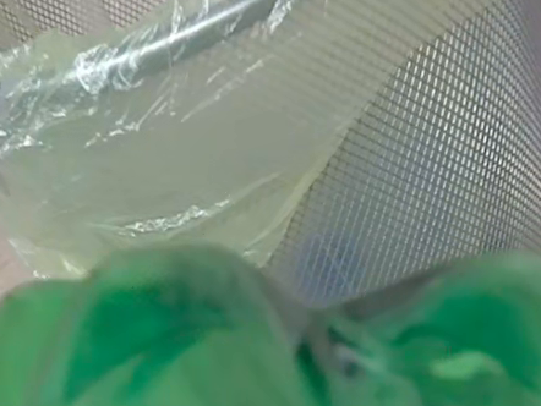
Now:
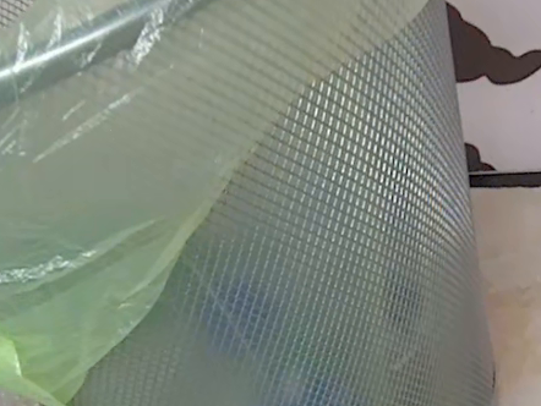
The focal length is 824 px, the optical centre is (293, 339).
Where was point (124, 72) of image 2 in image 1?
[258, 41]
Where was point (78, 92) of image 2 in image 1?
[219, 59]
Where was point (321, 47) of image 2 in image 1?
[427, 14]
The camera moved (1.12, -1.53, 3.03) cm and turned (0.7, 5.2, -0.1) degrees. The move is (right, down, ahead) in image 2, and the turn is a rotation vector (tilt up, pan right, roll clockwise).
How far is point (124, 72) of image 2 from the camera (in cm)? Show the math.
In image 1: (258, 41)
Lens distortion: small, but non-square pixels can throw off triangulation
Estimated depth ≈ 20.2 cm
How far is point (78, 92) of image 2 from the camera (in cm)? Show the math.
In image 1: (219, 59)
Lens distortion: small, but non-square pixels can throw off triangulation
Estimated depth ≈ 20.2 cm
